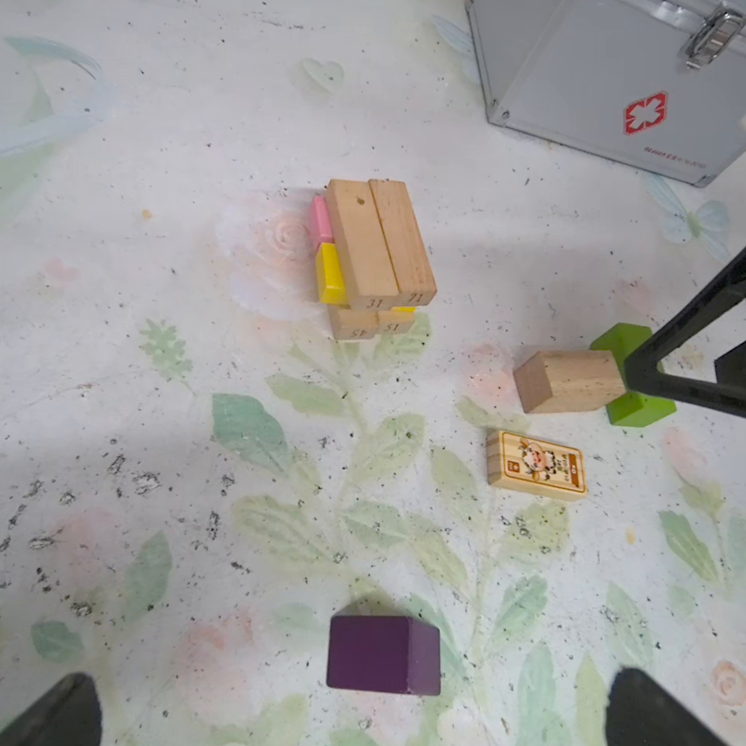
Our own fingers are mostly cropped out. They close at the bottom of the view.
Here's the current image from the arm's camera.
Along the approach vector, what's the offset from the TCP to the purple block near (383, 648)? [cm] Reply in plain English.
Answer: The forward distance from the fingertips along the tool axis to the purple block near (383, 648) is 10.4 cm.
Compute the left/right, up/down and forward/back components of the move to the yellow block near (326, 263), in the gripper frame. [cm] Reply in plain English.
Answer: Measured from the fingertips in the gripper frame, the yellow block near (326, 263) lies 1.4 cm to the left, 2.2 cm up and 23.8 cm forward.
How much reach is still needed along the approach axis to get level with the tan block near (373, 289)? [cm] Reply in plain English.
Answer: In the pointing direction, the distance still to close between the jaws and the tan block near (373, 289) is 21.7 cm.
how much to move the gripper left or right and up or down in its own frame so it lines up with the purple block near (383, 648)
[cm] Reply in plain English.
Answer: In the gripper frame, pointing the fingers straight at the purple block near (383, 648) calls for a shift of 1.4 cm to the right and 10.9 cm down.
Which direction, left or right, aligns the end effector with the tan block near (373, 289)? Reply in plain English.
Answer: Relative to the end effector, the tan block near (373, 289) falls on the right.
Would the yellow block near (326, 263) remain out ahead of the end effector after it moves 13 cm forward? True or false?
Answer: true
